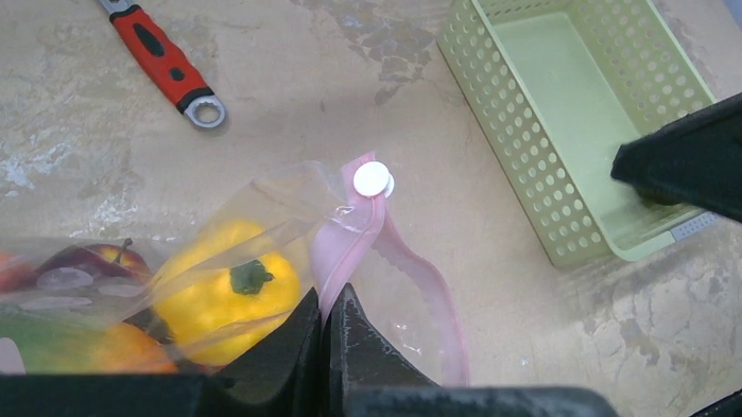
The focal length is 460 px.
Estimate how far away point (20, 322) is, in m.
0.217
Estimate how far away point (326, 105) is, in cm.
42.9
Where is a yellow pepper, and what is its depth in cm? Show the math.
Pixel: (248, 293)
Opposite edges: (171, 333), (276, 253)
Size in the image = sqrt((276 - 171)^2 + (333 - 253)^2) = 132 px
True size: about 6.5 cm
Distance from the camera = focal length * true size / size in the image = 460 * 6.5 / 132 = 22.7 cm
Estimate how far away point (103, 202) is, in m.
0.352
